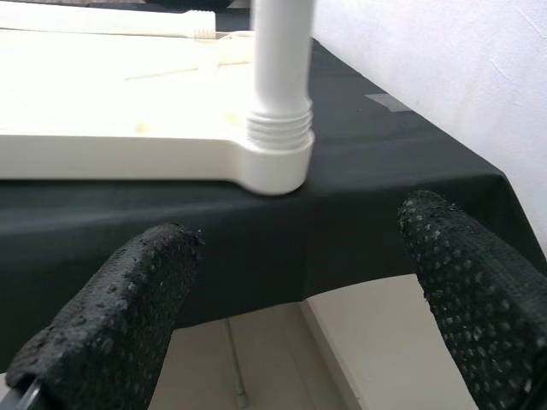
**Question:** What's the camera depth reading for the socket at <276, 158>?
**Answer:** Around 23.1cm.

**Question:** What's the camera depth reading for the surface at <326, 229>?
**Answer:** It's 25.5cm away.

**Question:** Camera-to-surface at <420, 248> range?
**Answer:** 8.6cm.

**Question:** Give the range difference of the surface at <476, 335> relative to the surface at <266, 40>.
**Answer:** My estimate is -13.0cm.

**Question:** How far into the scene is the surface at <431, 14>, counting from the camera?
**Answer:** The surface at <431, 14> sits about 43.5cm away.

